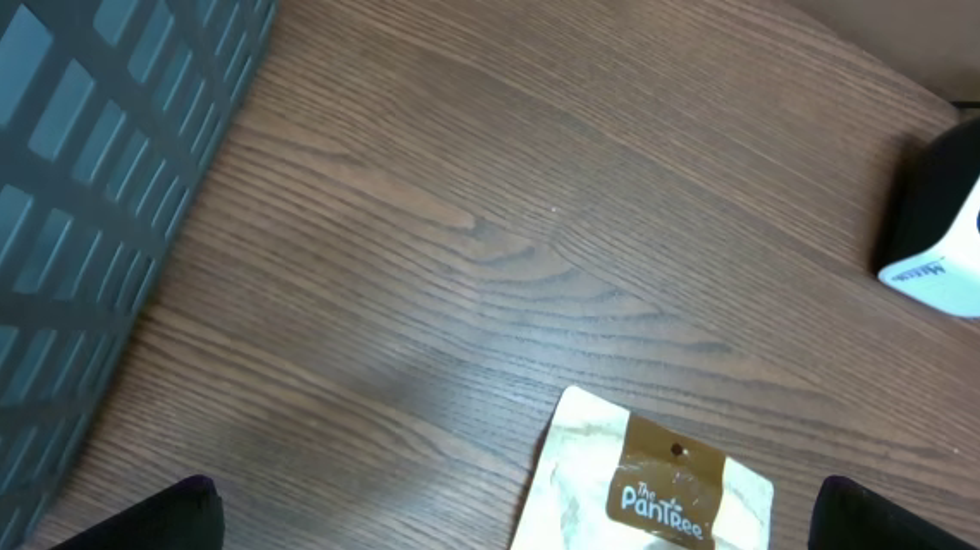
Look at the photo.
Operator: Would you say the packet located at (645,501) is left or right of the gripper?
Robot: right
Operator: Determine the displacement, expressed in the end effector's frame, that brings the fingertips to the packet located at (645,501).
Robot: 7.9 cm to the right, 16.6 cm down, 16.8 cm forward
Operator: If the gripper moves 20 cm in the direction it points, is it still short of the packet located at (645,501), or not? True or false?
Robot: false
